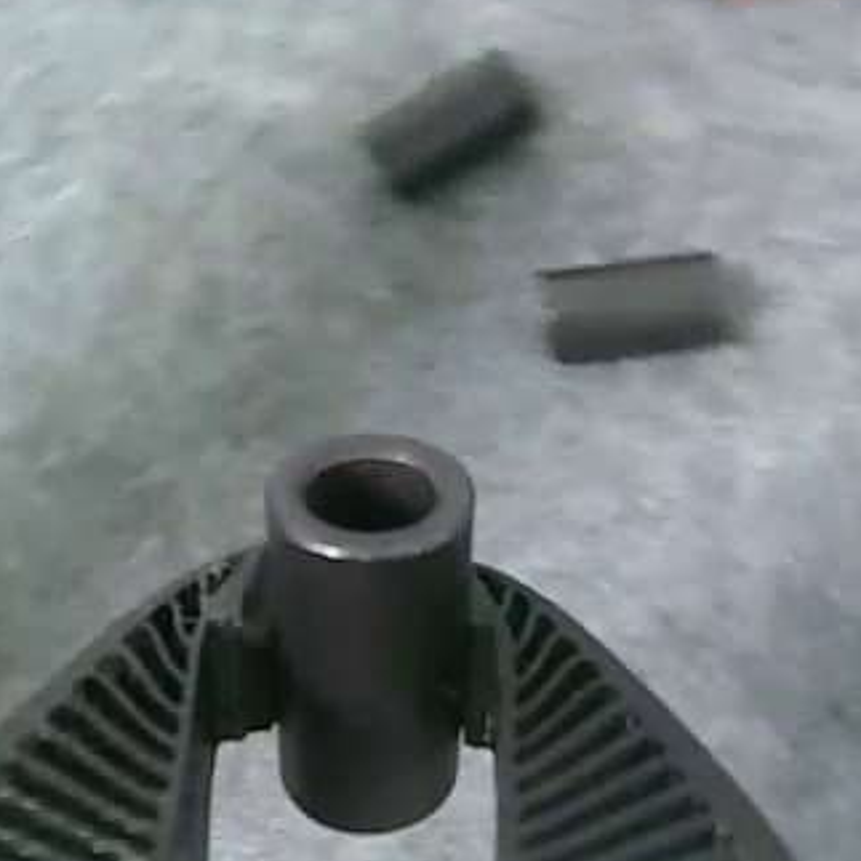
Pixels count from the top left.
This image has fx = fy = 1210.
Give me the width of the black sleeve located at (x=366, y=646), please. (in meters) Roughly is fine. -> Looks like 0.02 meters.
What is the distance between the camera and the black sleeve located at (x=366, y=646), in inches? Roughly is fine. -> I'd estimate 4 inches.
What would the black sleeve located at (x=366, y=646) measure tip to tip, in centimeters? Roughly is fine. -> Roughly 4 centimeters at its longest.
